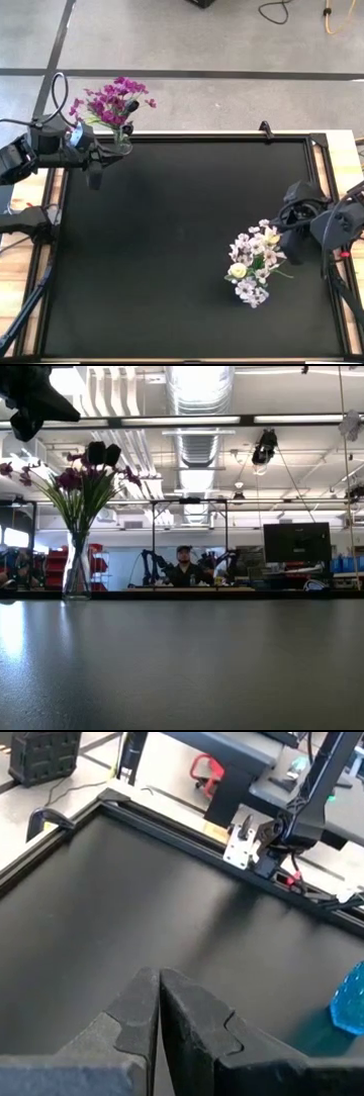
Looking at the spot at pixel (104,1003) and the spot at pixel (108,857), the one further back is the spot at pixel (108,857).
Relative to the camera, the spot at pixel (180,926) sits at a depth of 22.8 inches.
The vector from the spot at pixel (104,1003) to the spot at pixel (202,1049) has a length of 15.1 inches.
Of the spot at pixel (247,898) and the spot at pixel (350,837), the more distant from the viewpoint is the spot at pixel (350,837).
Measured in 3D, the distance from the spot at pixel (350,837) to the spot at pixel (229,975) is 25.6 inches.
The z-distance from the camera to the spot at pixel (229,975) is 21.5 inches.
